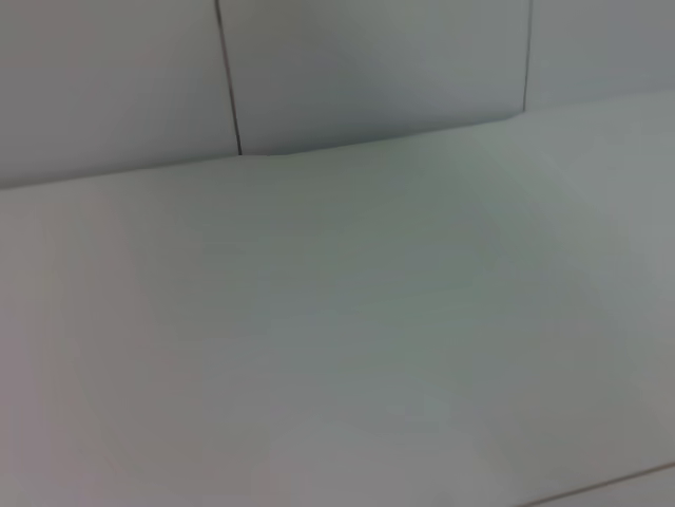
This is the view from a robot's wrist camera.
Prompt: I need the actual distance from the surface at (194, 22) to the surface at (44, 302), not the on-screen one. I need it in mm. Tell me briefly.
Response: Looks like 368mm.

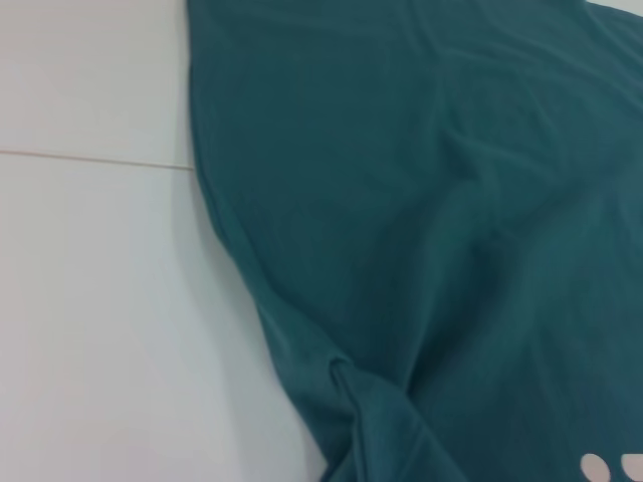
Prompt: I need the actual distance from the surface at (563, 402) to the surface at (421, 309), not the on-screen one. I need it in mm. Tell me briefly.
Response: Looks like 73mm.

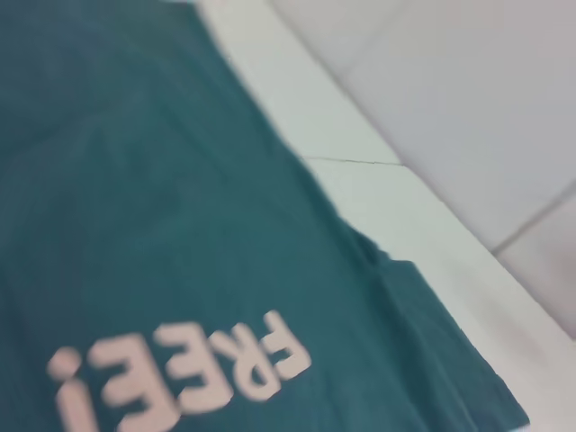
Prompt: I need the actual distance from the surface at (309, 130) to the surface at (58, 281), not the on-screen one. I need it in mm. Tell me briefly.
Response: Looks like 440mm.

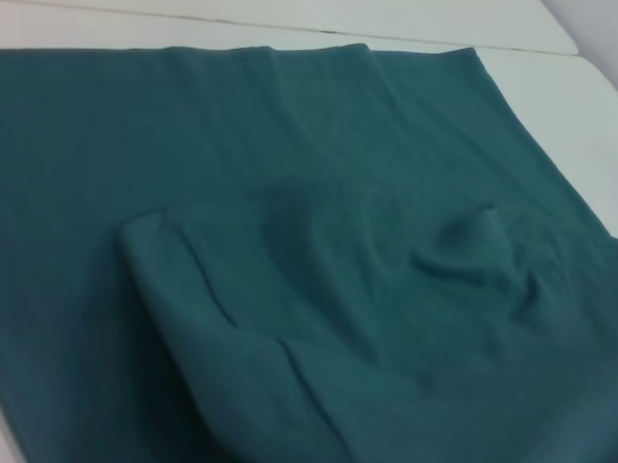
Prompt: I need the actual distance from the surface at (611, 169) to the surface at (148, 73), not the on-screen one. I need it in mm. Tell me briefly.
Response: Looks like 491mm.

